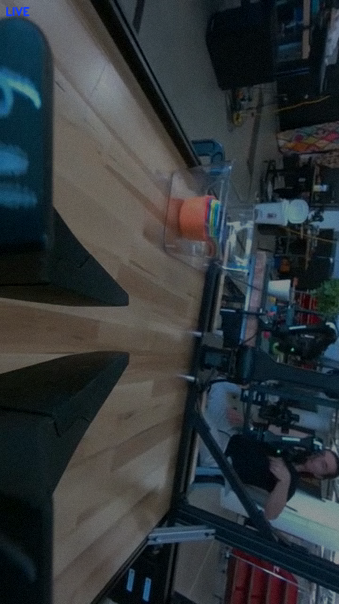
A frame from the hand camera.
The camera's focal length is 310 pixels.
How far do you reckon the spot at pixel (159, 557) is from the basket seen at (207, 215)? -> About 75 cm.
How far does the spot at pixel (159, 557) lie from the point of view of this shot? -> I'd estimate 69 cm.
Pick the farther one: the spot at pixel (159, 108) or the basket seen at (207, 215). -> I'd go with the basket seen at (207, 215).
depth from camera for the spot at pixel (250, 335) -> Estimated at 172 cm.
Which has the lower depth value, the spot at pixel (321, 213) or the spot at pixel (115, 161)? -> The closer one is the spot at pixel (115, 161).
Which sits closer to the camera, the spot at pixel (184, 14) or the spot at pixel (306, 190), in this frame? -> The spot at pixel (184, 14) sits closer.
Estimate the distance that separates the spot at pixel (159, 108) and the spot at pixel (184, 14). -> Best guess: 275 cm.
